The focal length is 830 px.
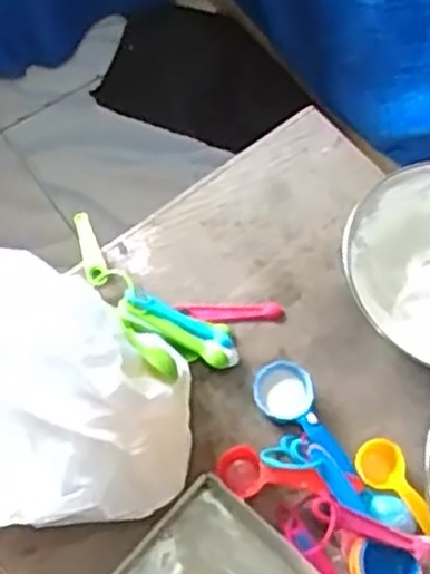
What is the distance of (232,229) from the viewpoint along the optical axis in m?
1.002

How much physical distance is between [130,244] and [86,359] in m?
0.251

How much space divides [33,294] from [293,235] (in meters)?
0.345

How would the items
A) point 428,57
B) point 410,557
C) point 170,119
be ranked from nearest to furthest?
point 410,557
point 428,57
point 170,119

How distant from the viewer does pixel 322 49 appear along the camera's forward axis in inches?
65.15

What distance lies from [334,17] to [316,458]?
0.998 metres

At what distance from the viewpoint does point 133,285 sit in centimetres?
93.8

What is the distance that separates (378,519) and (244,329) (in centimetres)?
24.0

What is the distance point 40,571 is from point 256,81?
1.212 m

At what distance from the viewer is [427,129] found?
145.8 centimetres

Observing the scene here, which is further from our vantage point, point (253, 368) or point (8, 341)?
point (253, 368)

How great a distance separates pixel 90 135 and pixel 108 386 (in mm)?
1074

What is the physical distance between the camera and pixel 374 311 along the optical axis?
94.5 centimetres

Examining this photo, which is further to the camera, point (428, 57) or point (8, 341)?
point (428, 57)

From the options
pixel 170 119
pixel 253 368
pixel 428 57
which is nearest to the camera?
pixel 253 368

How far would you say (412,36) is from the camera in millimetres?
1430

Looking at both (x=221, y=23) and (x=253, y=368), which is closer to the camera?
(x=253, y=368)

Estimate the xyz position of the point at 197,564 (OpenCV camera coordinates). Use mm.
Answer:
(-18, 271, 866)

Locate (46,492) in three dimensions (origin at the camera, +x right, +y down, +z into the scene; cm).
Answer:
(-14.7, 17.5, 74.4)

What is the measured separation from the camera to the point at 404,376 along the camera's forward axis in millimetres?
929

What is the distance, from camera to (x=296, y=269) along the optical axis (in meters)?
0.983

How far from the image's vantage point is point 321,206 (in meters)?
1.022

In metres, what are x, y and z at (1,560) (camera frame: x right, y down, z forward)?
(-0.208, 0.262, 0.840)
